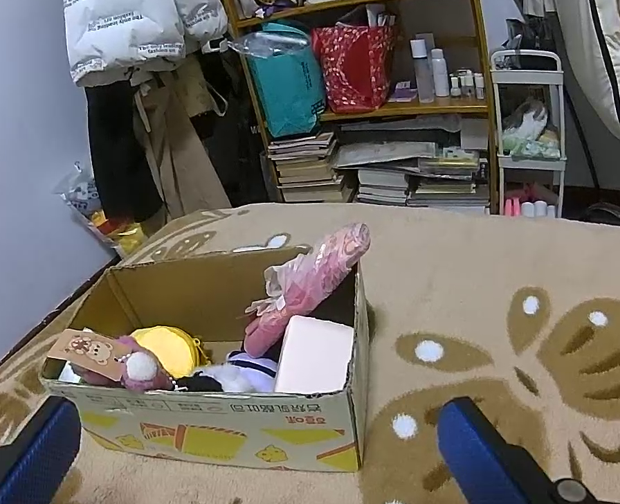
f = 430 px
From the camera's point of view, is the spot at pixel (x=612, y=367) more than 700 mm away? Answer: nope
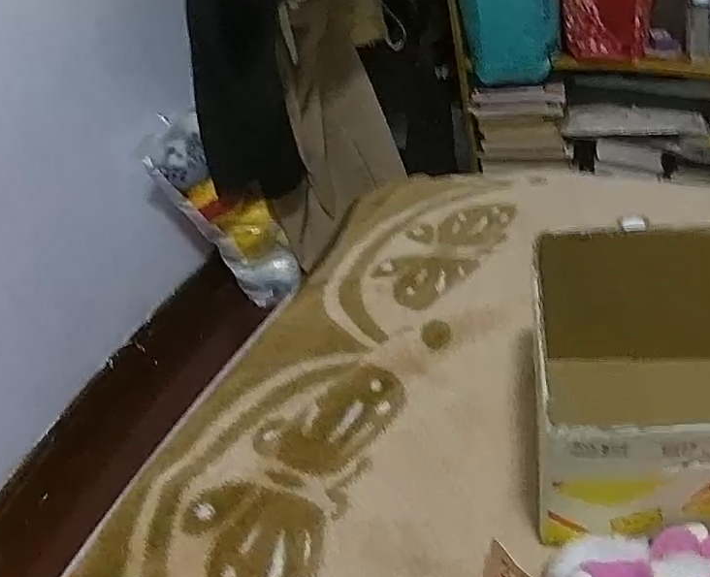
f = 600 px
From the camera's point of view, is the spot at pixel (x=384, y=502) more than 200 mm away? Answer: yep
